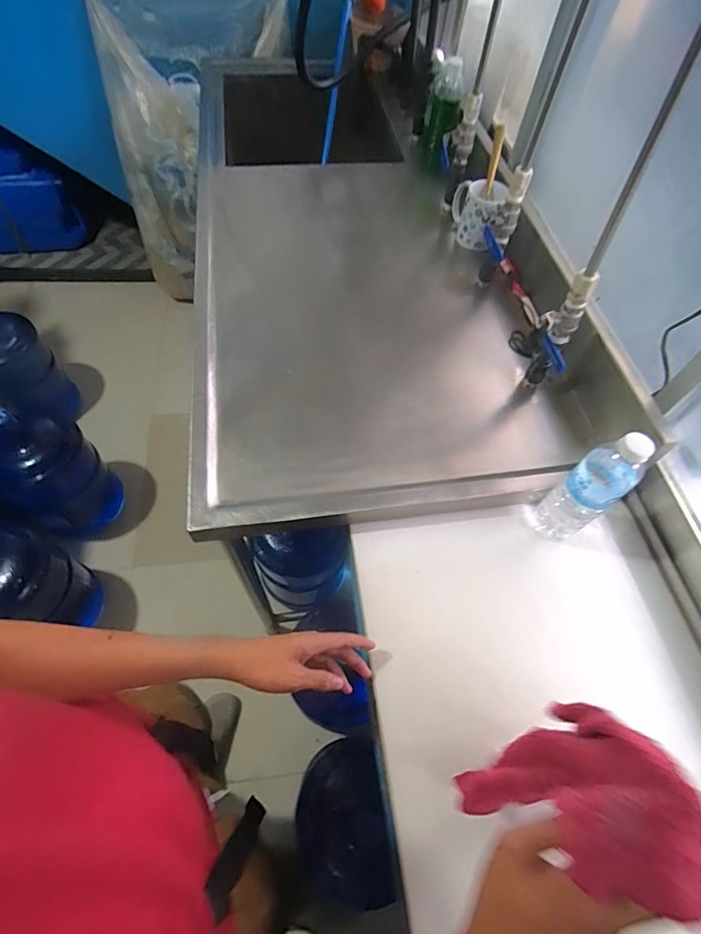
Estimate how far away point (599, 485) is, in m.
0.555
